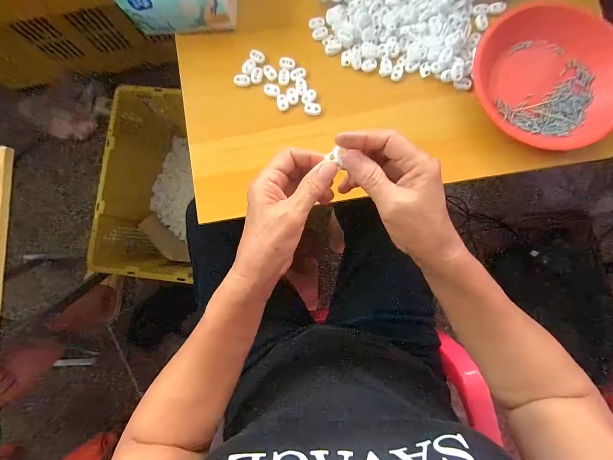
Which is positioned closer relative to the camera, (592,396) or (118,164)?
(592,396)

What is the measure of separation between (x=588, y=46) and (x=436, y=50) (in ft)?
0.69

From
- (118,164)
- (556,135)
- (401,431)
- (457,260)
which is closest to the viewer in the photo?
(401,431)

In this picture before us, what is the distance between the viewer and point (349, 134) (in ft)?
0.77

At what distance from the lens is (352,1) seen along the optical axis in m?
0.37

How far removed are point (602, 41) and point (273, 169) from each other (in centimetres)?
47.5

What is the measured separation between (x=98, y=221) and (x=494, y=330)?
2.622 ft

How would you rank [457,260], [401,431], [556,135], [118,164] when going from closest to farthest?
[401,431]
[457,260]
[556,135]
[118,164]

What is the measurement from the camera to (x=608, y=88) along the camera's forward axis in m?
0.35

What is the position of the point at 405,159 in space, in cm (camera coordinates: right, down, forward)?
(8.4, -6.0, 23.0)

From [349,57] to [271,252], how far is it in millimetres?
309

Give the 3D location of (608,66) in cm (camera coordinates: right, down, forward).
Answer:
(39.7, -21.5, 35.5)

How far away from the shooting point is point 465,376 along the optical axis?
39.3 centimetres

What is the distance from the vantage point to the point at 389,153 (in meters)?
0.23

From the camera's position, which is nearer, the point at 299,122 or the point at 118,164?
the point at 299,122

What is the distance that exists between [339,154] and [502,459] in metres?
0.25

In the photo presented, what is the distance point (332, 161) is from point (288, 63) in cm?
21.5

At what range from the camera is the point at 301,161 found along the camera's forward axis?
250 mm

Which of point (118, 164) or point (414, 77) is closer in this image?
point (414, 77)

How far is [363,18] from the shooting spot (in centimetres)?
37.0

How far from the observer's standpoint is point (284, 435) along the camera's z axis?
0.709ft

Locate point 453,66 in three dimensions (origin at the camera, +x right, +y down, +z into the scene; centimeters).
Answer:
(19.6, -21.7, 35.9)

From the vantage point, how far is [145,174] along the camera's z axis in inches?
30.83
